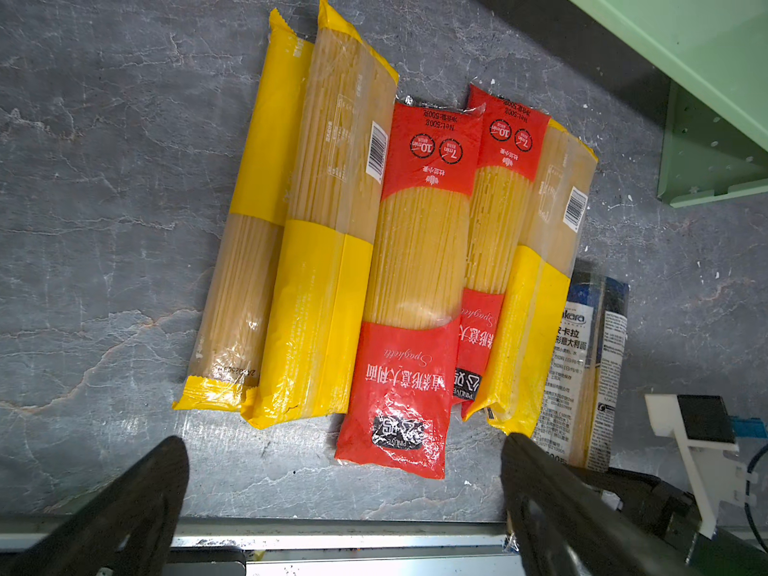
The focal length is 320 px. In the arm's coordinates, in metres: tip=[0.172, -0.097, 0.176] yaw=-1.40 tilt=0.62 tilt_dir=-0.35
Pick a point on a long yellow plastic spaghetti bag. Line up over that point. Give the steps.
Long yellow plastic spaghetti bag: at (226, 358)
Going straight down, the gripper lands at: (284, 373)
Offset right in the image ≈ -0.035 m
Offset up in the image ≈ 0.008 m
Image right, in the arm's axes = (cos(yaw), sin(yaw)) = (cos(-1.40), sin(-1.40)) = (0.170, -0.985)
Image up, in the arm's axes = (-sin(yaw), cos(yaw)) = (0.985, 0.170)
Move = offset right · image right + offset up · image up = -0.035 · (0.170, -0.985) + 0.008 · (0.985, 0.170) = (0.002, 0.036) m
Goal = tip + move = (0.172, -0.097) + (0.002, 0.036) = (0.174, -0.061) m
Distance to move = √(0.002² + 0.036²) = 0.036 m
Already lined up (within 0.02 m)? 0.036 ≥ 0.02, so no
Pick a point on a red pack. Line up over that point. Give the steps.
Red pack: at (395, 425)
Going straight down, the gripper lands at: (284, 373)
Offset right in the image ≈ 0.086 m
Offset up in the image ≈ -0.044 m
Image right, in the arm's axes = (cos(yaw), sin(yaw)) = (cos(-1.40), sin(-1.40)) = (0.170, -0.985)
Image up, in the arm's axes = (-sin(yaw), cos(yaw)) = (0.985, 0.170)
Move = offset right · image right + offset up · image up = 0.086 · (0.170, -0.985) + (-0.044) · (0.985, 0.170) = (-0.029, -0.092) m
Goal = tip + move = (0.172, -0.097) + (-0.029, -0.092) = (0.143, -0.189) m
Distance to move = √((-0.029)² + (-0.092)²) = 0.096 m
Already lined up (within 0.02 m)? 0.096 ≥ 0.02, so no
